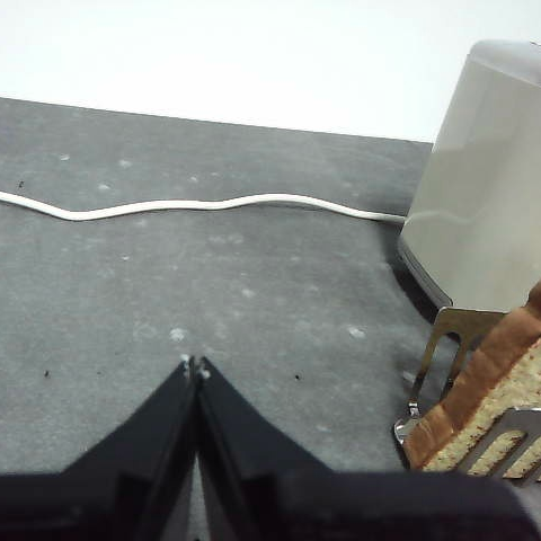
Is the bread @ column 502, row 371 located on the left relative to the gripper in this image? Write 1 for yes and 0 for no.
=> 0
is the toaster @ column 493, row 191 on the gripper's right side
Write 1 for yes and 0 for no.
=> 1
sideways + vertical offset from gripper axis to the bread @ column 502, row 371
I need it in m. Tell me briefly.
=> Move 0.118 m right and 0.034 m down.
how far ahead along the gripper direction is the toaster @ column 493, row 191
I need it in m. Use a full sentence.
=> Moving straight along its axis, the tool tip reaches the level of the toaster @ column 493, row 191 after 0.196 m.
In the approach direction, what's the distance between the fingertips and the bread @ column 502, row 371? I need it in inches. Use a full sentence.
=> Along where the gripper points, the separation between its tips and the bread @ column 502, row 371 is 2.3 in.
